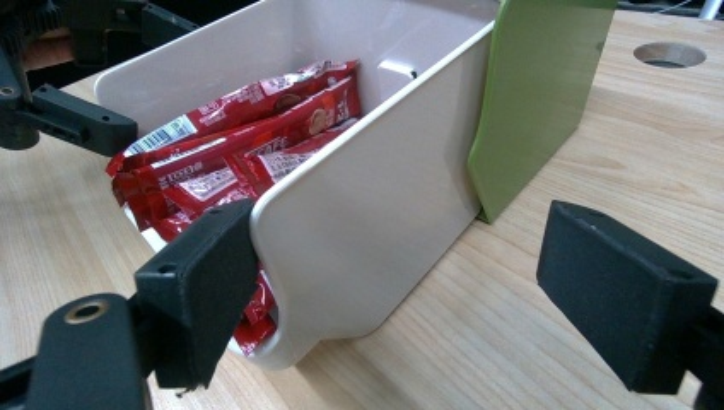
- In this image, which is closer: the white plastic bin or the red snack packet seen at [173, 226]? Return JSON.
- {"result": "white plastic bin"}
